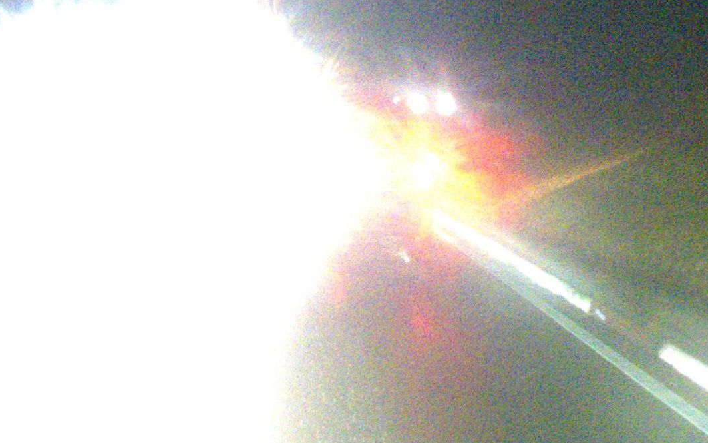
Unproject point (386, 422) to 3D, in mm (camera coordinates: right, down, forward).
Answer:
(161, 993, 11412)

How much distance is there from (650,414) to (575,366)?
7.63 feet

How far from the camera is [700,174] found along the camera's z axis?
28.4 m

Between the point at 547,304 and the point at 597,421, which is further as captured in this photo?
the point at 547,304

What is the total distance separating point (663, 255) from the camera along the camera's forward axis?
23.7 m

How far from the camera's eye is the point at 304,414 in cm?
1182

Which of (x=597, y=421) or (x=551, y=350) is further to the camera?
(x=551, y=350)

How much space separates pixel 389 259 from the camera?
22373 mm

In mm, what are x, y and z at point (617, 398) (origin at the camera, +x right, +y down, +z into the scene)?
(1483, 990, 12841)

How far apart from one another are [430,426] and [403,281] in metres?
11.0

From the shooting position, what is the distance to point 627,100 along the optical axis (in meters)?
51.2

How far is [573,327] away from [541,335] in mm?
999

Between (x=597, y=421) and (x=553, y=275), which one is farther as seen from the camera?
(x=553, y=275)

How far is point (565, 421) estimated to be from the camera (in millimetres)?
11714

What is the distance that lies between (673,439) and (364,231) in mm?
11159

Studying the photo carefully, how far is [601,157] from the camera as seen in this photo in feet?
140

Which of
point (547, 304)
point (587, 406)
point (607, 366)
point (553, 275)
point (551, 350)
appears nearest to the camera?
point (587, 406)

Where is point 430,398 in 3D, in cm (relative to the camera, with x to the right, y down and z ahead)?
(42, 96, 1254)

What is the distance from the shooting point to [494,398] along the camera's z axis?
12.4 m

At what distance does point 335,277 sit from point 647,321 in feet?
19.7

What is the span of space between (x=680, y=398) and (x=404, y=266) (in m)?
9.59

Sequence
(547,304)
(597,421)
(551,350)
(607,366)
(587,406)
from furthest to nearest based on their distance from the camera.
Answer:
(547,304), (551,350), (607,366), (587,406), (597,421)

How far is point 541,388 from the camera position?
13.3 meters
